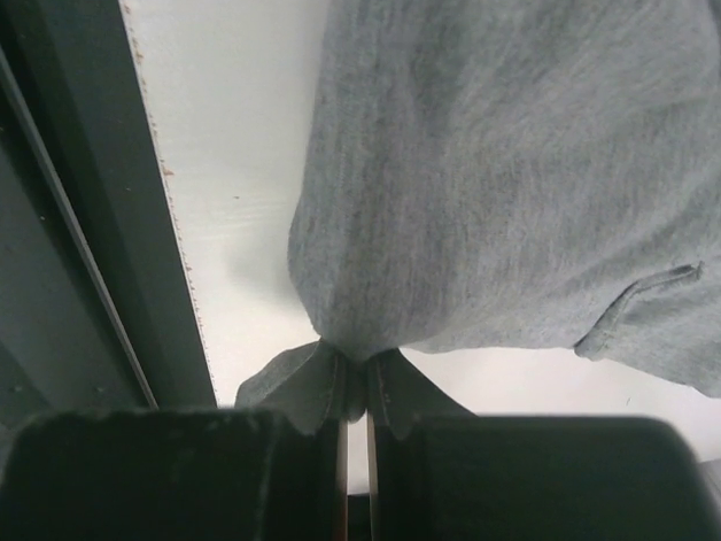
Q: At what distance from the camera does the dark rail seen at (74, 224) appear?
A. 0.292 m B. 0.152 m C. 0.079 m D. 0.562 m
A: B
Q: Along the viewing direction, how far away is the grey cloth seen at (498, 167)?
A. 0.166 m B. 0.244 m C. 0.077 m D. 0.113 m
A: A
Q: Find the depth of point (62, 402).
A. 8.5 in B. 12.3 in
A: A
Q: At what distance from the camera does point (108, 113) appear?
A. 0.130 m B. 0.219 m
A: A
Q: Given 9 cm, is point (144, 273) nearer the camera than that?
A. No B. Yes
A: A
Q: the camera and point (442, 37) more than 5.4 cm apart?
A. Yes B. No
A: A
